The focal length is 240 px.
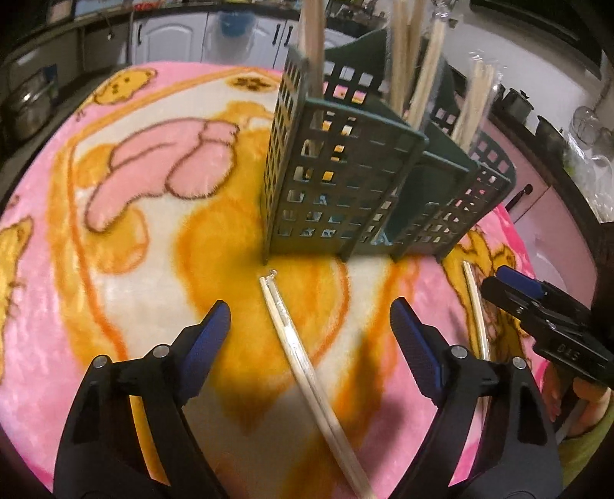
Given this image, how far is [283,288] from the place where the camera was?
149mm

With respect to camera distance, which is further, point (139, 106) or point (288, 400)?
point (139, 106)

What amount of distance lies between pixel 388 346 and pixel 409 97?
0.557ft

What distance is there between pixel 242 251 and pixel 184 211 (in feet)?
0.186

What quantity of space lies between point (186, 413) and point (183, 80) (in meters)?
0.460

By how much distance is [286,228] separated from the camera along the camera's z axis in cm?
13.9

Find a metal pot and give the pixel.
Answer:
[27,104]

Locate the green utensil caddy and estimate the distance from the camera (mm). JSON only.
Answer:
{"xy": [345, 180], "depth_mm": 114}

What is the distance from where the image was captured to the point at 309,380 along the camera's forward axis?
11.7 centimetres

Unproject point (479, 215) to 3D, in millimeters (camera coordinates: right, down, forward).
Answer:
(145, -24, 160)

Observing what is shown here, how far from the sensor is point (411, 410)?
120mm

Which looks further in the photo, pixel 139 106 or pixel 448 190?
pixel 139 106

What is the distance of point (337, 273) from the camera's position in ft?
0.546

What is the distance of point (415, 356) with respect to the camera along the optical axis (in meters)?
0.079

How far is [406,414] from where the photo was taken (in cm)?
11.8

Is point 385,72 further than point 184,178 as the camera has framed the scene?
No

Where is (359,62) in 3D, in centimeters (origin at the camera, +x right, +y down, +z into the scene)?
(3.4, -11.9, 11.8)

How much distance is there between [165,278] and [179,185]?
0.084 metres

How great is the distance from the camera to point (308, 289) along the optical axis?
15.3 cm
